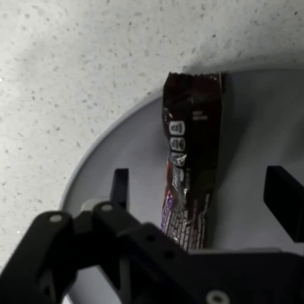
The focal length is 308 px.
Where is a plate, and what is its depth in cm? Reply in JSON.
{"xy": [247, 223], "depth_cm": 21.1}
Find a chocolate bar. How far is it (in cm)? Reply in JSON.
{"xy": [193, 164], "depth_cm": 16.1}
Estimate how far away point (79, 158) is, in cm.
20.2
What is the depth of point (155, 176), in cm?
20.1
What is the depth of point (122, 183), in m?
0.145
